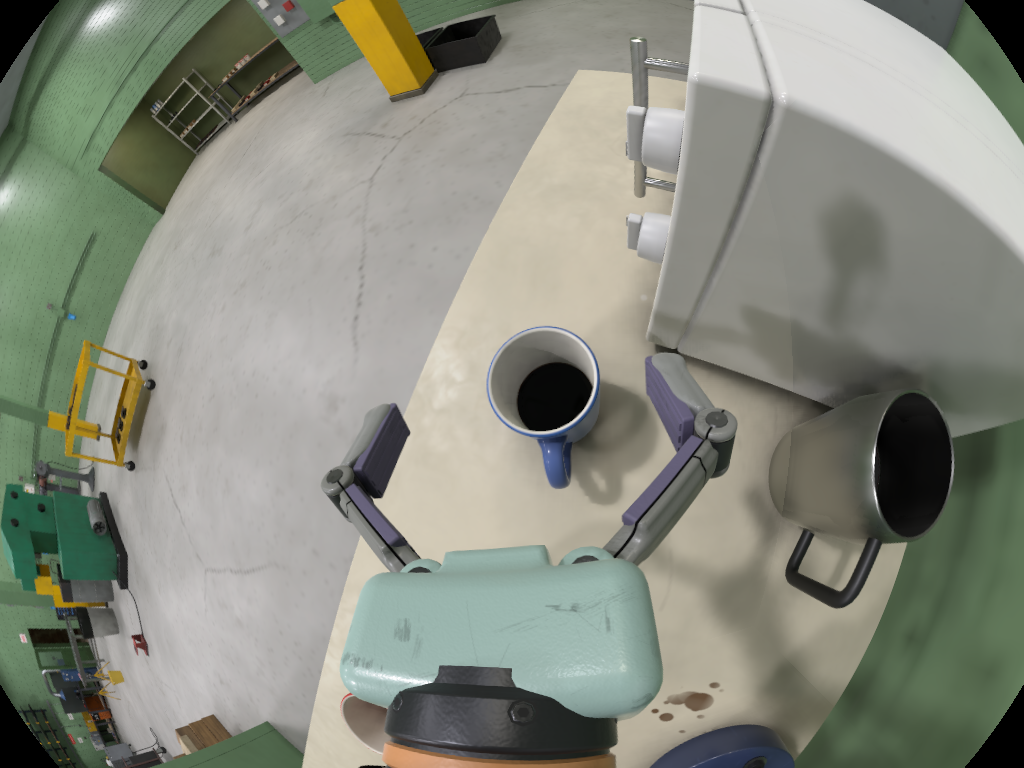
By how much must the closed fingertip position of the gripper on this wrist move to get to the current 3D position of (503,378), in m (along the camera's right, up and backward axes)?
(-0.009, 0.009, -0.149)

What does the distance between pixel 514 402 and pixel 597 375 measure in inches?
3.76

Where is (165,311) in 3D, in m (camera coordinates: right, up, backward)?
(-3.757, 0.786, -2.523)

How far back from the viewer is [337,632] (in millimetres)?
327

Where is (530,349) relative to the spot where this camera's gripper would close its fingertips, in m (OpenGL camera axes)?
(0.012, 0.032, -0.153)

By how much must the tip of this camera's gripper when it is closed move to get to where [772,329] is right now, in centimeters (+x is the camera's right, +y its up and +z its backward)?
(17.3, 4.1, -6.6)

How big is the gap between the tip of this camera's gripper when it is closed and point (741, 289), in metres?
0.153

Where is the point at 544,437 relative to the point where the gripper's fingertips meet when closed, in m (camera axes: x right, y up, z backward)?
(0.019, -0.031, -0.107)

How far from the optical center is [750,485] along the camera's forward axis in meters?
0.268

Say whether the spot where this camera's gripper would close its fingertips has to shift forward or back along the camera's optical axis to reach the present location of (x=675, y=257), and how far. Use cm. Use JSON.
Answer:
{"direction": "forward", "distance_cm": 5.2}

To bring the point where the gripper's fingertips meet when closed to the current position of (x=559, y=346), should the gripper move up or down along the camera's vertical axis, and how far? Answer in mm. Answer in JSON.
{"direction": "up", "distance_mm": 34}

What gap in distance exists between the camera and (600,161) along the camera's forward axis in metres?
0.399

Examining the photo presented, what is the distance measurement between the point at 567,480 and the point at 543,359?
0.360 feet

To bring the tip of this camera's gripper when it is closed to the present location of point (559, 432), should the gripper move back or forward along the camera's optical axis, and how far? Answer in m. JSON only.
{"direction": "forward", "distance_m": 0.103}

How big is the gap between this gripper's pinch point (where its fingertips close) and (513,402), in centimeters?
17.7

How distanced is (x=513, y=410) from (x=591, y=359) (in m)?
0.089

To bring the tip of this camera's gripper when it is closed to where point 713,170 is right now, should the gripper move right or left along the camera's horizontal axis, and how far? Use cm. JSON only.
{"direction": "right", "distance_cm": 8.0}

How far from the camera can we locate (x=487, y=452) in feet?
1.116

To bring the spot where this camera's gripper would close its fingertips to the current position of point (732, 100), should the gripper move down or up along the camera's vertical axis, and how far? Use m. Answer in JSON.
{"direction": "up", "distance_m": 0.101}

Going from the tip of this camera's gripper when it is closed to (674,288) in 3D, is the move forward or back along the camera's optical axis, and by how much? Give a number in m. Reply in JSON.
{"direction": "forward", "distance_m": 0.082}
